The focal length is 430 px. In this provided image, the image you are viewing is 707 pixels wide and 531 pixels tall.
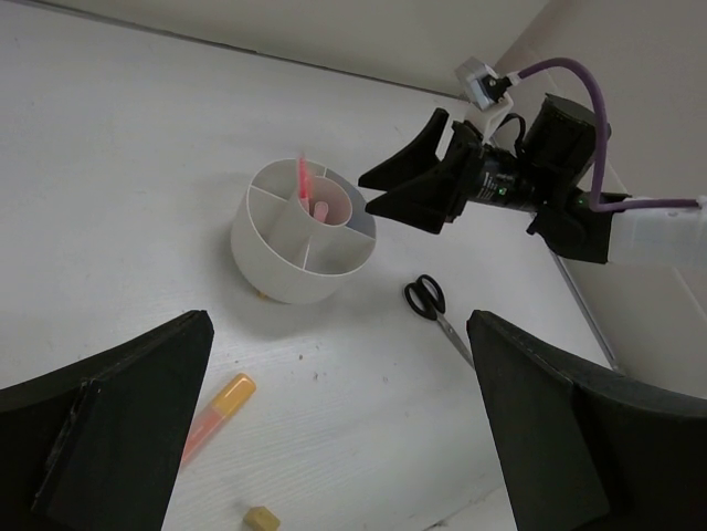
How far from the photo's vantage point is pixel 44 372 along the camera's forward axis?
35.4 cm

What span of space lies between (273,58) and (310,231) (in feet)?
1.374

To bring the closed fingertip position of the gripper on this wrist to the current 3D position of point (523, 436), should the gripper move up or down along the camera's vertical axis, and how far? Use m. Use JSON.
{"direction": "down", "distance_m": 0.024}

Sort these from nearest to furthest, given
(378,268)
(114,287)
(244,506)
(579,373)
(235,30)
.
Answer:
(579,373) < (244,506) < (114,287) < (378,268) < (235,30)

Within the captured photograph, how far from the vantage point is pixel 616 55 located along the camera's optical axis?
2.513 feet

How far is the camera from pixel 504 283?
2.332ft

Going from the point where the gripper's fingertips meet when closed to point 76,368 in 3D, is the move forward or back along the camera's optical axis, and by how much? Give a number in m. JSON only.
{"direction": "back", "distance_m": 0.057}

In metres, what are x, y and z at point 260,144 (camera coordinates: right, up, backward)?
(-0.133, 0.175, -0.593)

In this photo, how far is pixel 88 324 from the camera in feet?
1.267

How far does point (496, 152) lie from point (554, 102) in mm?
68

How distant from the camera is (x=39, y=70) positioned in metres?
0.482

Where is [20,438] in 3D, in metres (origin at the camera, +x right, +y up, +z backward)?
(-0.052, -0.026, -0.066)

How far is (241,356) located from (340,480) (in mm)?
159

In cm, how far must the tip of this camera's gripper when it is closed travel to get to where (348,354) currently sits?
36.3

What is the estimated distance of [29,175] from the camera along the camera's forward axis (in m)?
0.422

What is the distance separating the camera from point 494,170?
1.438 feet

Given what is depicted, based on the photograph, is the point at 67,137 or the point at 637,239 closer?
the point at 637,239

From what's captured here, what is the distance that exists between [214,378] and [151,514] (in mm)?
325

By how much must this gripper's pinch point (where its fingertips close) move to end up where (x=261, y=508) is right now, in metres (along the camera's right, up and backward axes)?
(-0.074, -0.181, -0.209)

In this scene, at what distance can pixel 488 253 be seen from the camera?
2.391 feet

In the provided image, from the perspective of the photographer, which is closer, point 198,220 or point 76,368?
point 76,368

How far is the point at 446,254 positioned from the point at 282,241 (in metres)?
0.314

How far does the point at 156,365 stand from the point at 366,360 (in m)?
0.415

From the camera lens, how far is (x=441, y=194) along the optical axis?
17.07 inches

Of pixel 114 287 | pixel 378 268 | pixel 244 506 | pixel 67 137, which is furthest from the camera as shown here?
pixel 378 268

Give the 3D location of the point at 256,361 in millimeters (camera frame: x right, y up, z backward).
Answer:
(-103, -92, -447)

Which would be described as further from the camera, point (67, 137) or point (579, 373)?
point (67, 137)
